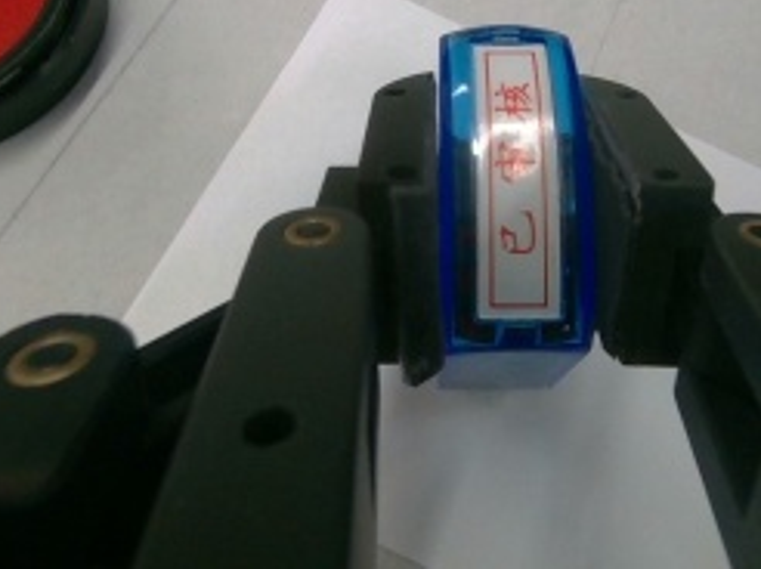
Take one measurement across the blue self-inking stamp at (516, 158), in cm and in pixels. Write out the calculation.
Real size ≈ 5.3 cm
Edges: (516, 26), (516, 385)
Size in the image = 385 - 26 = 359 px
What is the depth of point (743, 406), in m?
0.074
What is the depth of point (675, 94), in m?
0.160
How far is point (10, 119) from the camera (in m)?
0.128
